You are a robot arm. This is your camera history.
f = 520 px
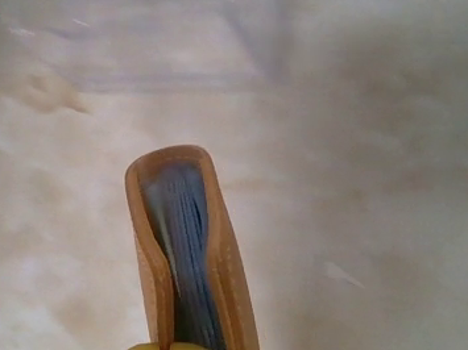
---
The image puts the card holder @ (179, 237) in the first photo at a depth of 103 millimeters.
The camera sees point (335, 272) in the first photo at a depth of 195 millimeters.
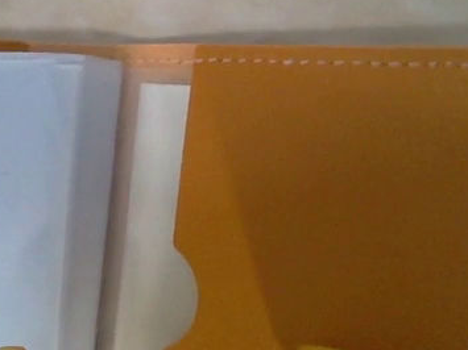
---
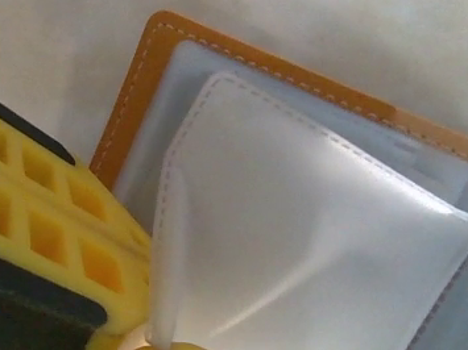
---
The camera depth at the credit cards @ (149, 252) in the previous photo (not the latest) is 115 millimeters.
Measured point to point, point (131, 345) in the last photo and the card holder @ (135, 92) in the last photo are 70 millimeters apart.
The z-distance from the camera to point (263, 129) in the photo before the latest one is 100 millimeters.
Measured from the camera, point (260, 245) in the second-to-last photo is 100 millimeters away.
